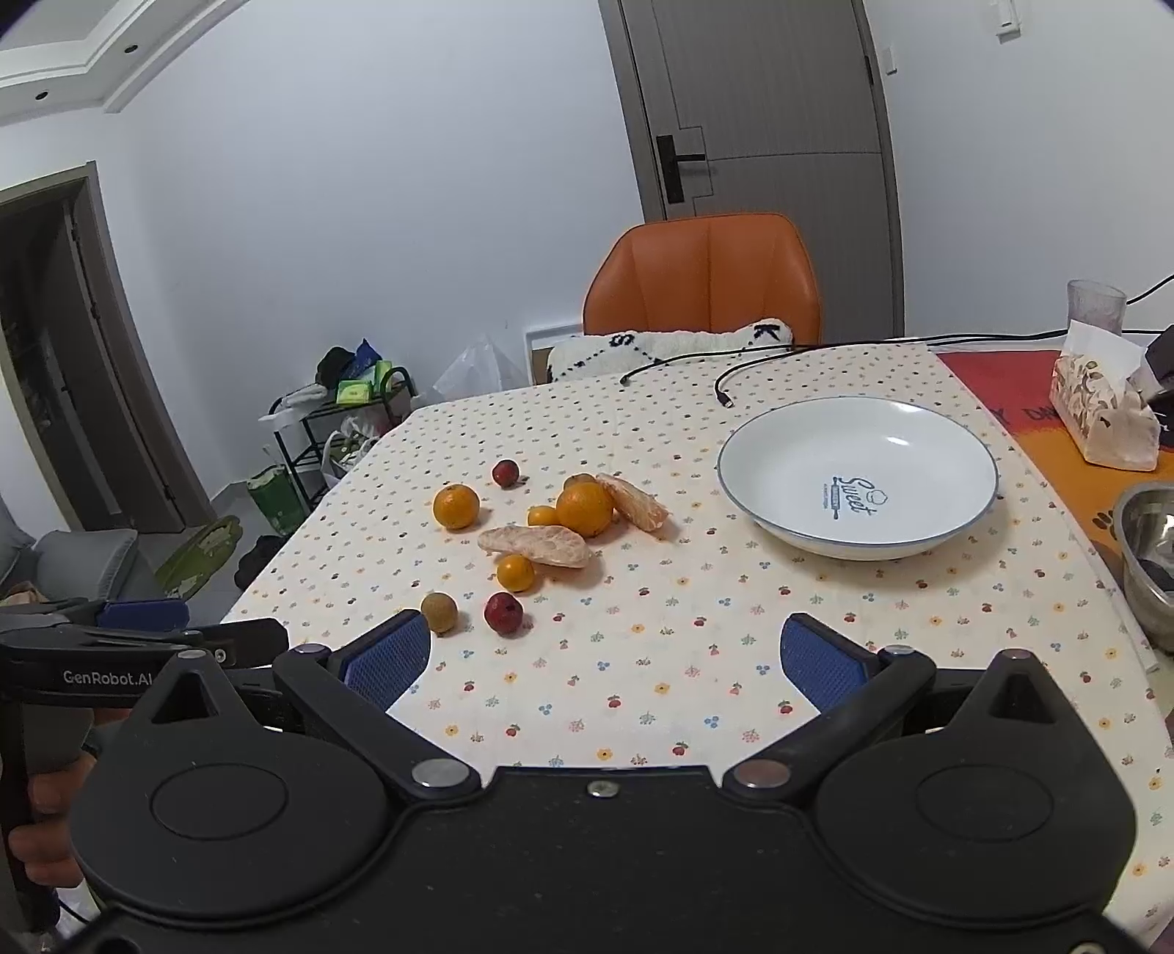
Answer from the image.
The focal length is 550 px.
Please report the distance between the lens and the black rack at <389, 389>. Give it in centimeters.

The depth is 193.5 centimeters.

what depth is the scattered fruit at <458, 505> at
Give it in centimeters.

Looks like 45.0 centimeters.

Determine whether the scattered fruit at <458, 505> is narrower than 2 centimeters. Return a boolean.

False

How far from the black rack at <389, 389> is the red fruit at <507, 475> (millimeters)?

Approximately 1642 millimeters.

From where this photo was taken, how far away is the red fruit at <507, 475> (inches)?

Roughly 19.7 inches.

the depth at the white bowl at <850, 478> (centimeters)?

Around 40.0 centimeters.

